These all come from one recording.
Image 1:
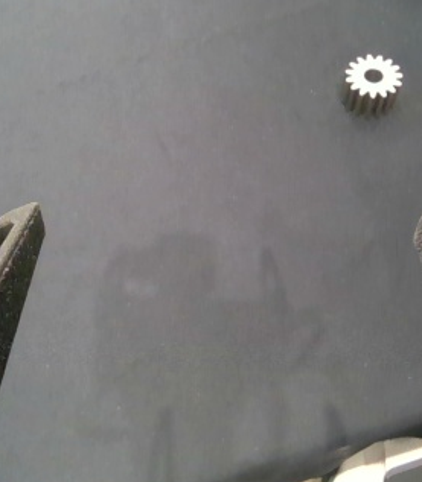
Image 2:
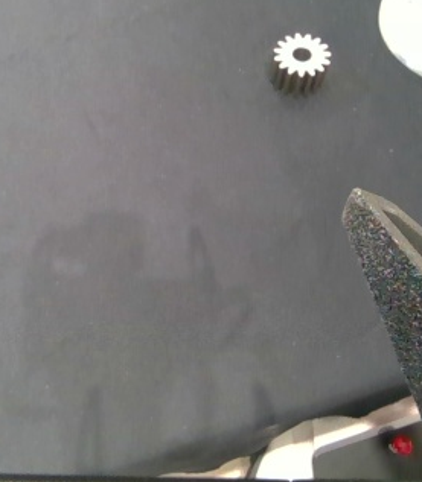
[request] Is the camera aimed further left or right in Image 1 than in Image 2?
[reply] Left.
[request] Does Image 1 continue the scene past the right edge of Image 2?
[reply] No.
